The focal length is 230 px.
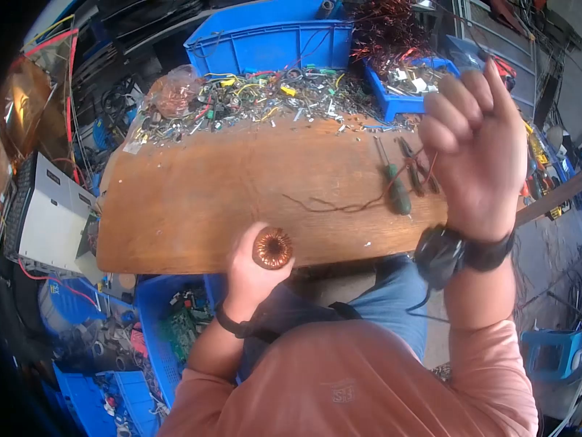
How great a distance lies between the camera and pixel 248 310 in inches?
12.20

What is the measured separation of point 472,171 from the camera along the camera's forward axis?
0.11 m

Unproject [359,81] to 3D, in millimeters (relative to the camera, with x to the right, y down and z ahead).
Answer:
(188, -400, 540)

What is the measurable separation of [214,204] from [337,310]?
0.39 meters

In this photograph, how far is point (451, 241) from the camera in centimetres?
13.8

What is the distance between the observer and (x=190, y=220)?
0.45 metres

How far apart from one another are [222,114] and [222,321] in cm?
50.0

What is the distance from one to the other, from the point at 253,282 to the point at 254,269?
20mm

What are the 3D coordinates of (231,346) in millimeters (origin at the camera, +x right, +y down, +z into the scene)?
(-107, 214, 326)

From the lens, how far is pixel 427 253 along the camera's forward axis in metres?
0.14

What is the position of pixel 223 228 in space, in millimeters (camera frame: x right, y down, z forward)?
(-134, 21, 434)

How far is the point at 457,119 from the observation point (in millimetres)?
106

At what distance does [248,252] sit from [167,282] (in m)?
0.71

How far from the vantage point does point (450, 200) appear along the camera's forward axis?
0.433ft

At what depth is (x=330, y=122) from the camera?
1.645 ft

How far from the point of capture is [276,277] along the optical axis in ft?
1.04
